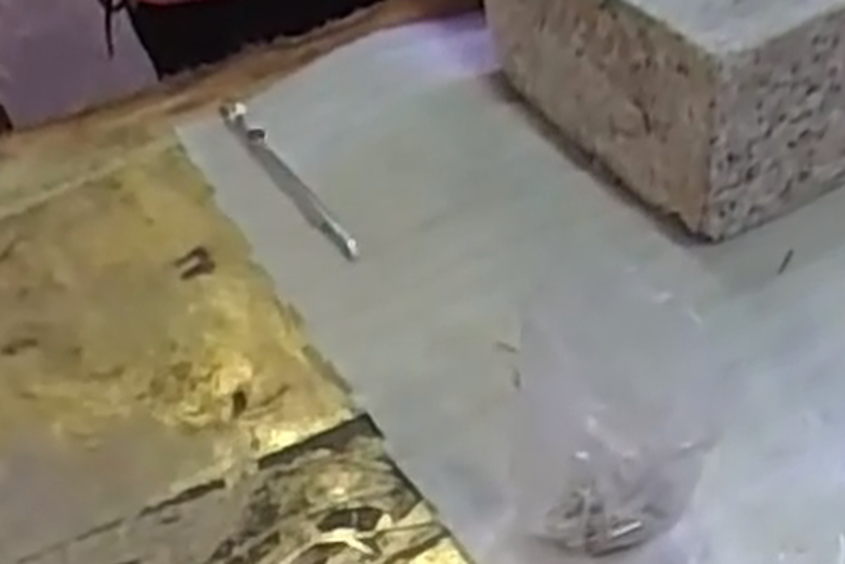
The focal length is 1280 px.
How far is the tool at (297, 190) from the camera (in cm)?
46.6
